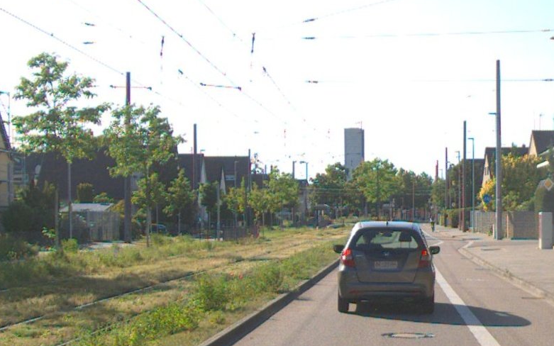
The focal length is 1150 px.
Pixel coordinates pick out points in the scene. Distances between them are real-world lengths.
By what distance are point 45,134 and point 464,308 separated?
18976mm

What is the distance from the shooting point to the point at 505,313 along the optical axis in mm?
19797

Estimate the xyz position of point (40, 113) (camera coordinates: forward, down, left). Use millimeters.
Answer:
(36350, -1696, 7171)

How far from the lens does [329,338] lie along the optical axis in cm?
1505

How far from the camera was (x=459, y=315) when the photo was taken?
1937 centimetres

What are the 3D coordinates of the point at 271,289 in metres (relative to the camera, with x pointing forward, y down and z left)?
(23.11, 2.22, 0.11)

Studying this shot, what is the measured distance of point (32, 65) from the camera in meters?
37.0

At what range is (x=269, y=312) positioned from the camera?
61.5ft

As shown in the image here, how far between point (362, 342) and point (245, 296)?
6.81 m

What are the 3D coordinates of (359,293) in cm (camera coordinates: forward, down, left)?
(1855, 185, -133)

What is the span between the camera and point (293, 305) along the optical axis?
21295 mm

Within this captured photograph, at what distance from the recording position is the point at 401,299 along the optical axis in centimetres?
1847

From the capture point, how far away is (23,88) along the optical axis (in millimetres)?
36737

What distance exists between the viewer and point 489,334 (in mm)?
15804

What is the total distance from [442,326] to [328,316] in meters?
2.39
